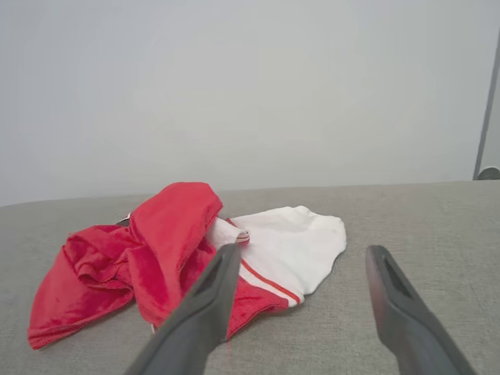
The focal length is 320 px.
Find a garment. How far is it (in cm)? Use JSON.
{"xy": [142, 260], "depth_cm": 26.3}
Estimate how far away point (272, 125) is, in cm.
62.8
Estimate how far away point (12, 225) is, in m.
0.481
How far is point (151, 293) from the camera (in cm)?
24.4
